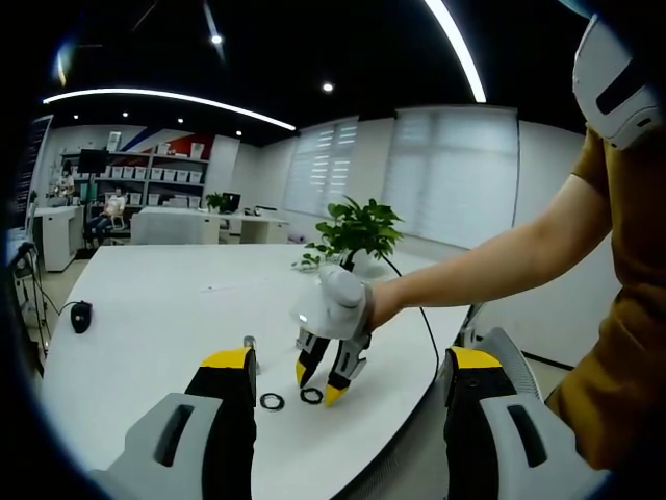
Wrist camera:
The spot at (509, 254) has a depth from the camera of 21.2 centimeters.
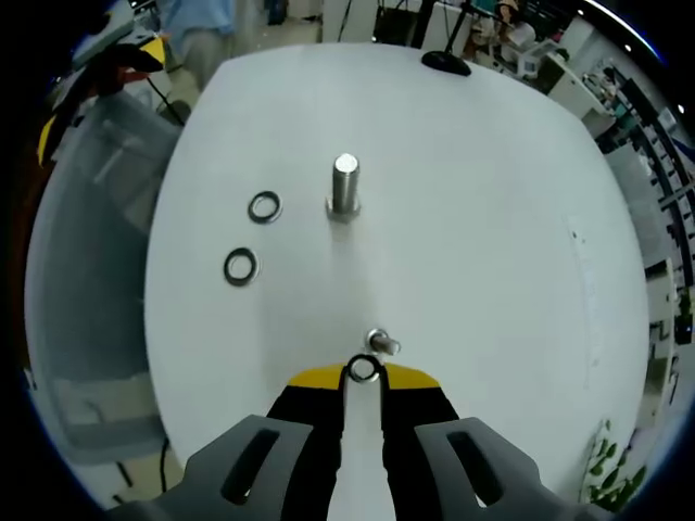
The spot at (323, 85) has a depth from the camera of 25.8 centimeters.
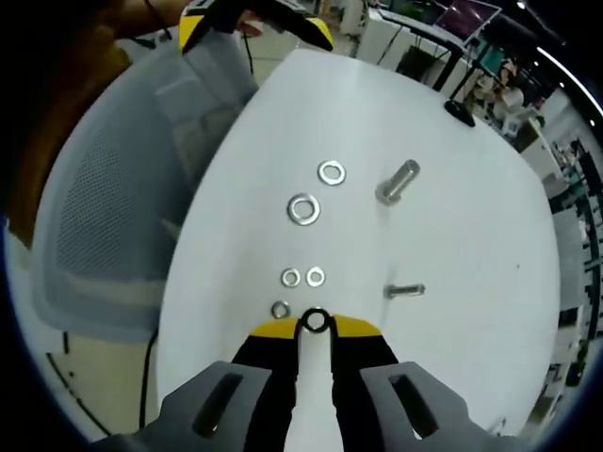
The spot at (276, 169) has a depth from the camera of 23.0 centimeters.
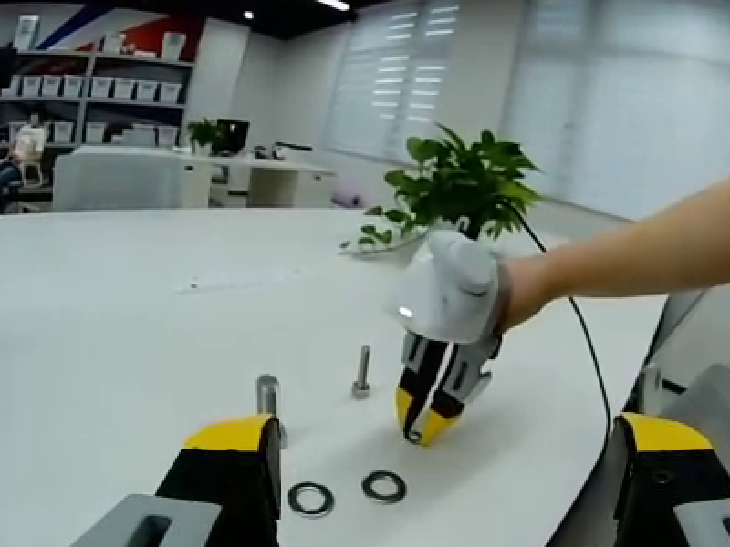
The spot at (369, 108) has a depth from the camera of 370.1 centimeters.
